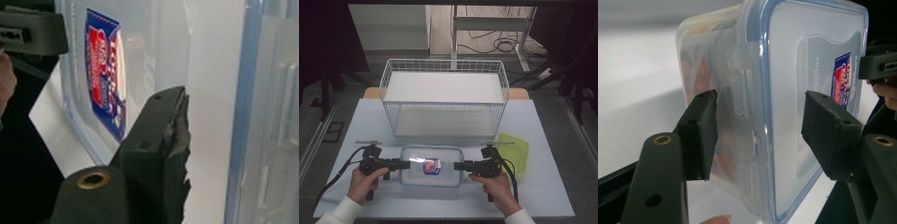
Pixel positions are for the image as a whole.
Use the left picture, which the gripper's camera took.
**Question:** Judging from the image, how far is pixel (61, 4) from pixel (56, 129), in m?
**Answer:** 0.215 metres

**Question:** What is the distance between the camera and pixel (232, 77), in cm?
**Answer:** 7.7 centimetres

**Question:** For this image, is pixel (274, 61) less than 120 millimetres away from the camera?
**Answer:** yes

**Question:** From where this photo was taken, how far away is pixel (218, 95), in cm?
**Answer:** 8.4 centimetres

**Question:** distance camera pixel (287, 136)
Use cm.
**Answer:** 7.8 centimetres

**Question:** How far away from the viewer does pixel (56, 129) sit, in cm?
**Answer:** 43.7 centimetres

